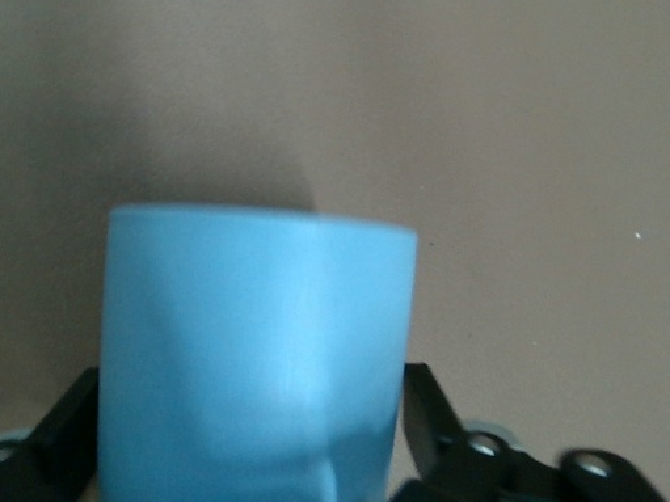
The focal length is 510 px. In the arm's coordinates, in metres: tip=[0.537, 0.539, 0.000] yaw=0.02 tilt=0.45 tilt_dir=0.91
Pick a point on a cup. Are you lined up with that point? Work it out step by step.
Cup: at (253, 342)
Going straight down, the gripper lands at: (259, 379)
Offset right in the picture ≈ -0.017 m
Offset up in the picture ≈ 0.014 m
Picture right, in the arm's axes = (cos(yaw), sin(yaw)) = (cos(0.02), sin(0.02)) = (1.000, 0.020)
Picture up, in the arm's axes = (-sin(yaw), cos(yaw)) = (-0.020, 1.000)
Move = offset right × picture right + offset up × picture up = -0.017 × (1.000, 0.020) + 0.014 × (-0.020, 1.000) = (-0.017, 0.014) m
New position = tip + move = (0.537, 0.539) + (-0.017, 0.014) = (0.520, 0.553) m
Length of the move = √((-0.017)² + 0.014²) = 0.022 m
Lined up (within 0.02 m)? 0.022 ≥ 0.02, so no
